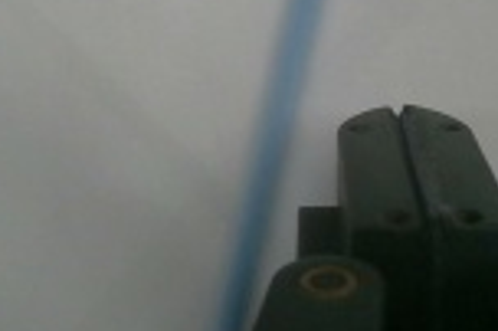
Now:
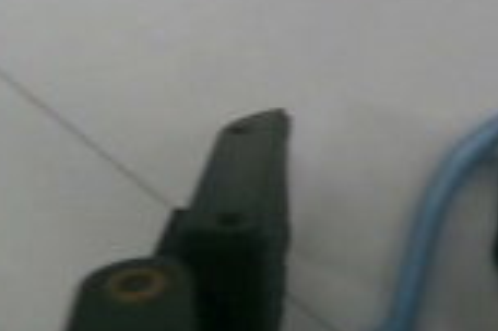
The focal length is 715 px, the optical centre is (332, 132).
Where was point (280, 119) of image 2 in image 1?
on the gripper
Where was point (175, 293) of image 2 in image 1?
on the gripper
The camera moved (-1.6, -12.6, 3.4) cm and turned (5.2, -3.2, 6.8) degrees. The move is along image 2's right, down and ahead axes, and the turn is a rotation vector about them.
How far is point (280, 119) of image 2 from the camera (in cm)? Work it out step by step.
In image 1: it moves with the camera, so can't triangulate
Estimated depth: about 9.1 cm
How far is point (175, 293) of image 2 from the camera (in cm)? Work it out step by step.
In image 1: it moves with the camera, so can't triangulate
Estimated depth: about 6.5 cm
